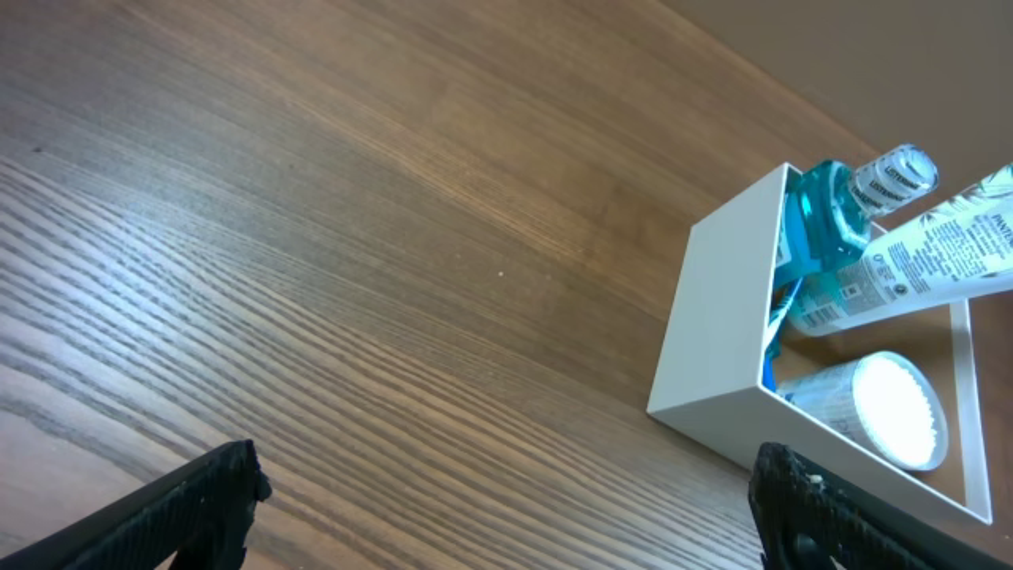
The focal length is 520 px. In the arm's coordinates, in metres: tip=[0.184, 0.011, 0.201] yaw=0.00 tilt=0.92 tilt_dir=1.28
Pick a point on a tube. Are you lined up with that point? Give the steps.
Tube: pixel (937, 262)
Going straight down, the gripper lands at: (362, 494)
Offset right in the picture ≈ 0.331 m
Offset up in the picture ≈ 0.141 m
Picture right, in the arm's axes = (cos(yaw), sin(yaw)) = (cos(0.00), sin(0.00)) = (1.000, 0.000)
Picture up, in the arm's axes = (-sin(yaw), cos(yaw)) = (0.000, 1.000)
Move = offset right · picture right + offset up · picture up = 0.331 · (1.000, 0.000) + 0.141 · (0.000, 1.000) = (0.331, 0.141) m
Goal = tip + move = (0.184, 0.011) + (0.331, 0.141) = (0.515, 0.152) m
Length of the move = √(0.331² + 0.141²) = 0.360 m
Lined up (within 0.02 m)? 0.360 ≥ 0.02, so no
